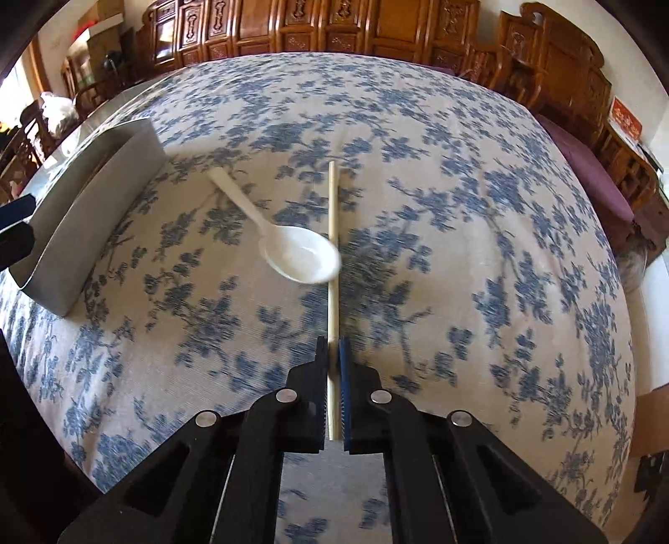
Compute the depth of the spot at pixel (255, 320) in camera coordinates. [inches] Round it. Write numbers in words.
Five inches
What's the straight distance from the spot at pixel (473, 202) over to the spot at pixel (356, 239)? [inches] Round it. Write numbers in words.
Four inches
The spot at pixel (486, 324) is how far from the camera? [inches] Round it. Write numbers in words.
Five inches
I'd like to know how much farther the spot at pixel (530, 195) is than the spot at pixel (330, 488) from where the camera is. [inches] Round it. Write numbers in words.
Four inches
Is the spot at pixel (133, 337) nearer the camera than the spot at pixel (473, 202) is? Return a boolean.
True
